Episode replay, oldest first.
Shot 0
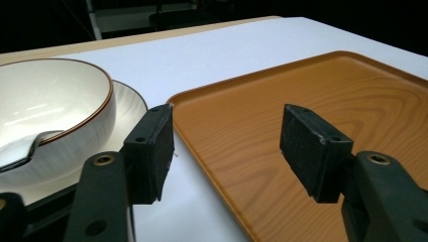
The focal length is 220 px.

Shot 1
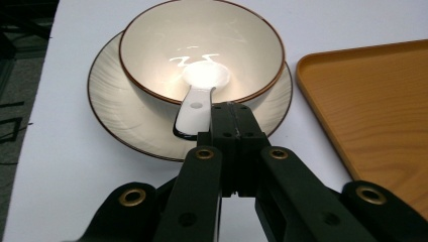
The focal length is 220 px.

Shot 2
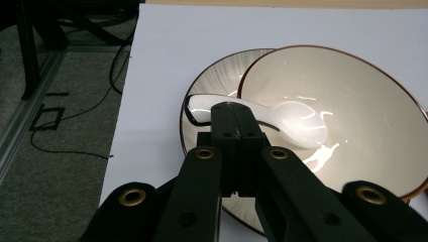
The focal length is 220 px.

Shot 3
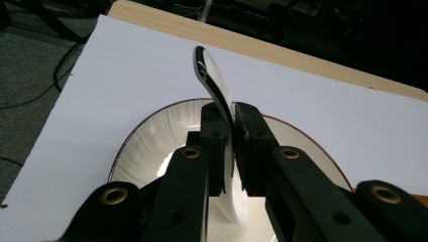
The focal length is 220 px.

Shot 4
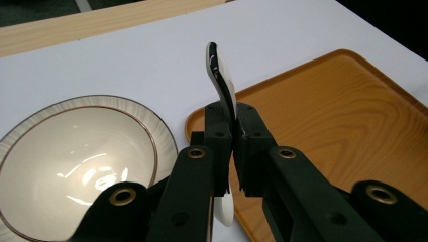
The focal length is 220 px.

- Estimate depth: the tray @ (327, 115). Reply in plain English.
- I'd say 33.5cm.
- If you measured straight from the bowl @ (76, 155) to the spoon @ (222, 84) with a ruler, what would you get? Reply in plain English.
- Looks like 19.0cm.
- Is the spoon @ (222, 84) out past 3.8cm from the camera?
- Yes
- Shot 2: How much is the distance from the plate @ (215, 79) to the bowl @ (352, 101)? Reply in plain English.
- Close to 11.7cm.
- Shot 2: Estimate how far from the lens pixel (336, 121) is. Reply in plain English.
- Roughly 17.3cm.
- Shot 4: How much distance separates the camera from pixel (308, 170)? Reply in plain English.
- Looks like 6.7cm.
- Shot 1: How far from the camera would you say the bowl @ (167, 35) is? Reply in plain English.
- 18.6cm.
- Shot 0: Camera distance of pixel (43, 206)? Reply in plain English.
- About 6.3cm from the camera.
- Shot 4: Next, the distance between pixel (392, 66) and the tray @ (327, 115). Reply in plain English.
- Estimated: 24.1cm.
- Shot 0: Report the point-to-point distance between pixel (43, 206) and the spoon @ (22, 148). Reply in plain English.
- Somewhere around 4.8cm.
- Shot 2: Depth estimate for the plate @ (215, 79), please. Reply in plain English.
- It's roughly 21.2cm from the lens.
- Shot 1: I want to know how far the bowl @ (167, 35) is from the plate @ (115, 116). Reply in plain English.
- It comes to 8.1cm.
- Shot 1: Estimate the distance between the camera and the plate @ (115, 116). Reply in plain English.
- 18.0cm from the camera.
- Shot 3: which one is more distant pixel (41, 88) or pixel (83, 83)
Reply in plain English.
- The more distant is pixel (41, 88).
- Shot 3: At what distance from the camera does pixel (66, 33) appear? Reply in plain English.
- That's 109.1cm.
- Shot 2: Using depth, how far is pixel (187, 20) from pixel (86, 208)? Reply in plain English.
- The distance is about 76.8cm.
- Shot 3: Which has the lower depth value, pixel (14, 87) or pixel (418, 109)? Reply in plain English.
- Pixel (418, 109) is nearer.
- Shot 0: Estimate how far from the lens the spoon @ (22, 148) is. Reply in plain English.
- 9.5cm from the camera.
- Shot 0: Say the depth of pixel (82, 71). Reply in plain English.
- Around 19.0cm.
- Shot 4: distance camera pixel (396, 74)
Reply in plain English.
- About 42.8cm from the camera.
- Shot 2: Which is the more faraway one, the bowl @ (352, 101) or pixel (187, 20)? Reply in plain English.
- The farther one is pixel (187, 20).
